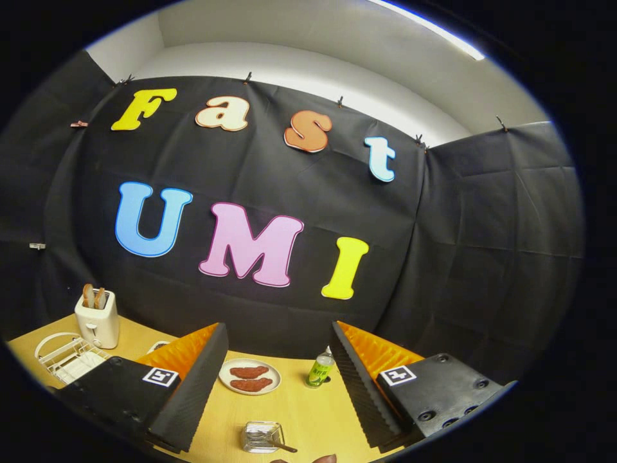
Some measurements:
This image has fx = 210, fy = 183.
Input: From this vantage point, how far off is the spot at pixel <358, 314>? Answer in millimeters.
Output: 898
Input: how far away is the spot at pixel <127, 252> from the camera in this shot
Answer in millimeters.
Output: 590
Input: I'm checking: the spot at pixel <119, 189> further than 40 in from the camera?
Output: no
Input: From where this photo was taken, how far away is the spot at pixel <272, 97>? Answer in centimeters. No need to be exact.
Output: 77
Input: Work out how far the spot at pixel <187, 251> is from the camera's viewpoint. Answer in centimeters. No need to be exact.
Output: 67
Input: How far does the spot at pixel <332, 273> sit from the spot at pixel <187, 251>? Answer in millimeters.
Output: 579
